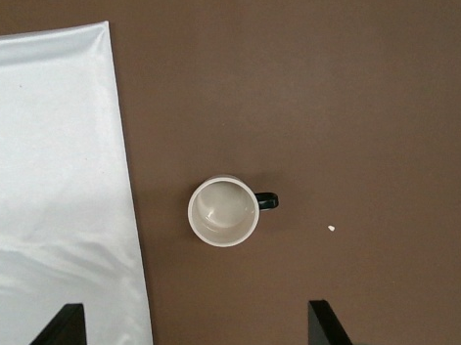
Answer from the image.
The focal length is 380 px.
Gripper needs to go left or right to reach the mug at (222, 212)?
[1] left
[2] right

[2] right

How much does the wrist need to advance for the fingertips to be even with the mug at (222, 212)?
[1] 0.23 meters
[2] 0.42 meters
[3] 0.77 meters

[2] 0.42 meters

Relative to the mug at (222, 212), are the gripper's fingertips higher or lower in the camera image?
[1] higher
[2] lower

[2] lower

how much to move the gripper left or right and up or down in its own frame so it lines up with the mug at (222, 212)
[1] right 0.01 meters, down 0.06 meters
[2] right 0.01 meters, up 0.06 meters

[1] right 0.01 meters, down 0.06 meters

